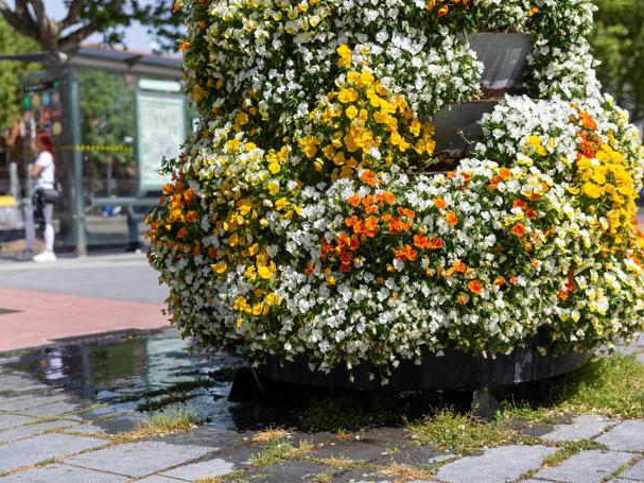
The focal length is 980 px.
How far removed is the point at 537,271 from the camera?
4.93 m

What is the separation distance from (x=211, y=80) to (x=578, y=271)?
90.8 inches

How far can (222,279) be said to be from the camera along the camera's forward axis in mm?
5227

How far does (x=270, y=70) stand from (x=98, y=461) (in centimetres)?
223

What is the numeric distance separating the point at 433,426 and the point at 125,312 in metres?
5.93

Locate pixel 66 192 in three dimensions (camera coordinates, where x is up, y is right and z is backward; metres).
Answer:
(0.89, -4.66, -17.78)

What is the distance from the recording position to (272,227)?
198 inches

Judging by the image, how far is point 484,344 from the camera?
4885mm

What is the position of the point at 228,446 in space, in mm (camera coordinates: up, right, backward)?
(-1011, -461, -4821)

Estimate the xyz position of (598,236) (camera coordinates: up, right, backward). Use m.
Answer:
(0.03, 1.44, -5.11)

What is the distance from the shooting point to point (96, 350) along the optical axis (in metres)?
8.07

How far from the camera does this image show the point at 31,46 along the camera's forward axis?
58722mm

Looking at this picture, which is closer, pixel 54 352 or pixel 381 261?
pixel 381 261

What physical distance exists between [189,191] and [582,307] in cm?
221

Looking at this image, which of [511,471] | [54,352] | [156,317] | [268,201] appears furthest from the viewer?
[156,317]

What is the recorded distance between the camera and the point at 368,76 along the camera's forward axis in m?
5.03

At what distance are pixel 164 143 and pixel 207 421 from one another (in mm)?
14269

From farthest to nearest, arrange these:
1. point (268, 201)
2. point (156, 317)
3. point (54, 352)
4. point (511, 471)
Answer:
point (156, 317) > point (54, 352) > point (268, 201) > point (511, 471)

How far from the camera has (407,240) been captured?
484cm

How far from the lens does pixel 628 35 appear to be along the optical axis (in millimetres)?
44224

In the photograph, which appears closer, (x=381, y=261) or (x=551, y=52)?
(x=381, y=261)

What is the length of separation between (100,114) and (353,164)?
549 inches
